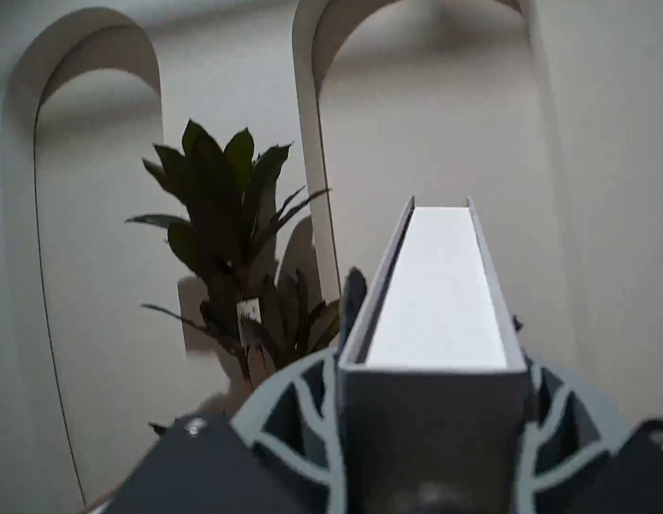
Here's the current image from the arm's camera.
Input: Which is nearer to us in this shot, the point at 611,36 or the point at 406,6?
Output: point at 611,36
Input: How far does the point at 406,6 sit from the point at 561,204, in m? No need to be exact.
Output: 0.9
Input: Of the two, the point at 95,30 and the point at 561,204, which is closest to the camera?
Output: point at 561,204
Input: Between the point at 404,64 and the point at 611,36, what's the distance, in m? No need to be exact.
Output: 0.7
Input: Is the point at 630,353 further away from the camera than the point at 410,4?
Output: No
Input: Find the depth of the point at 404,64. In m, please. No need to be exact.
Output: 1.6
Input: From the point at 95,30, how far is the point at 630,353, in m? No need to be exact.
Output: 2.3
